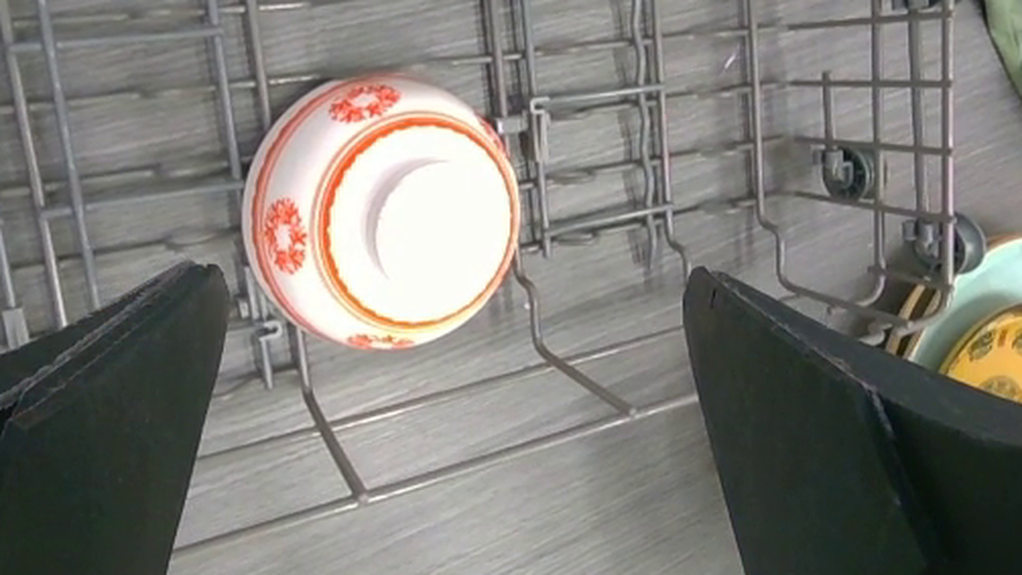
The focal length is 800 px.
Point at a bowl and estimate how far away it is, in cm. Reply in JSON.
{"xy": [380, 194], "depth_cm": 27.2}
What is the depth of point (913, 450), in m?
0.075
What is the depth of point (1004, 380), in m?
0.473
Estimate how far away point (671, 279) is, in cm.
40.2
